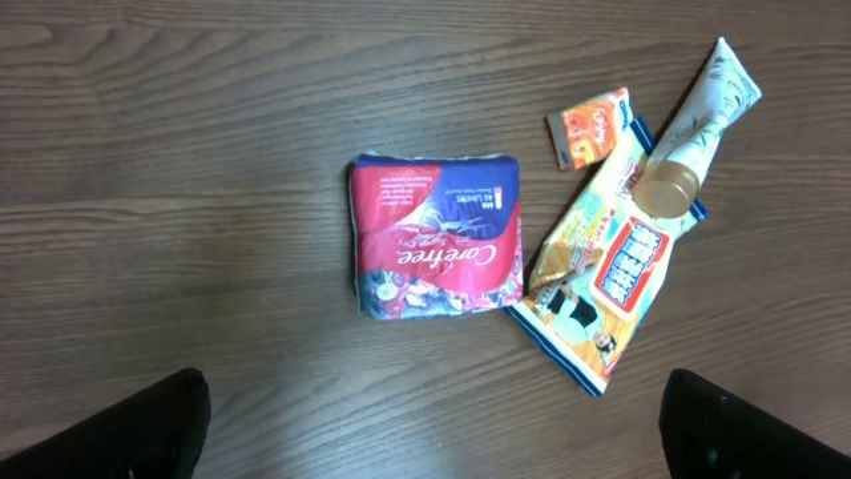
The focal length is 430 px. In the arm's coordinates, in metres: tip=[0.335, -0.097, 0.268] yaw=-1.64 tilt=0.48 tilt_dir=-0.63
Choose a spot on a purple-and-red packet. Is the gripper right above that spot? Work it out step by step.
Purple-and-red packet: at (435, 206)
Spot straight below the gripper: (336, 262)
Gap right in the picture ≈ 0.068 m
Gap up in the picture ≈ 0.047 m
Picture right, in the arm's axes = (cos(yaw), sin(yaw)) = (cos(-1.64), sin(-1.64)) = (-0.069, -0.998)
Picture up, in the arm's axes = (-sin(yaw), cos(yaw)) = (0.998, -0.069)
Move = gap right · picture right + gap up · picture up = 0.068 · (-0.069, -0.998) + 0.047 · (0.998, -0.069) = (0.042, -0.071) m
Target = tip + move = (0.335, -0.097) + (0.042, -0.071) = (0.377, -0.168) m
Distance to move = √(0.042² + (-0.071)²) = 0.082 m
Lined up (within 0.02 m)? 0.082 ≥ 0.02, so no
